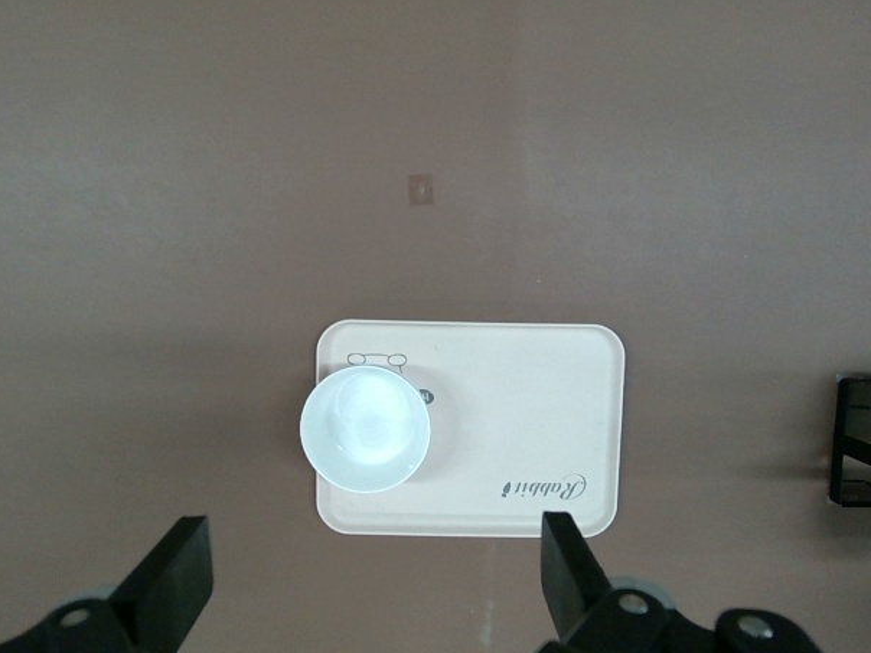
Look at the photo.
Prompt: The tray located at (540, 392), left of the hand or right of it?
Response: Should be right.

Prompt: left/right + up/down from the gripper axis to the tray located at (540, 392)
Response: Move 5.4 in right and 2.1 in down.

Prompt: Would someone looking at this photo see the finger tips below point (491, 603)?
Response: No.

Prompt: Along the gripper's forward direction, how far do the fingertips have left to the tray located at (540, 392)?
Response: Estimated 15.6 in.

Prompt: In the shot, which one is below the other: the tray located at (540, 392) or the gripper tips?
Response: In the shot, the gripper tips are below the tray located at (540, 392).

